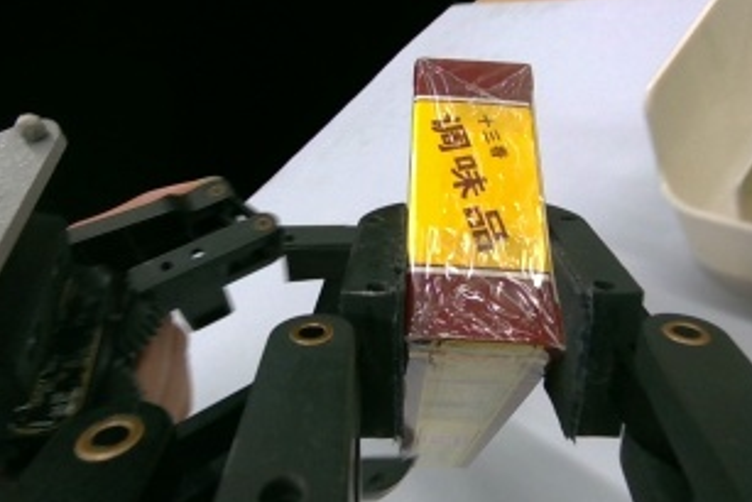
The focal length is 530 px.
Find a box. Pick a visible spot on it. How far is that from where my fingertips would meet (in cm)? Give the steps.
Where the fingertips would meet: pixel (461, 243), depth ≈ 11.2 cm
Box: pixel (483, 314), depth ≈ 7.9 cm
Ahead = object depth - fingertip depth = 7.9 - 11.2 = -3.3 cm
Right of the fingertips ≈ 0.1 cm
Down from the fingertips ≈ 0.9 cm
Distance = sqrt(ahead^2 + right^2 + down^2) = sqrt((-3.3)^2 + 0.1^2 + 0.9^2) = 3.4 cm
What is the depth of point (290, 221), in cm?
44.1
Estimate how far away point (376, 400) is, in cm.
8.0
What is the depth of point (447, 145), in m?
0.100
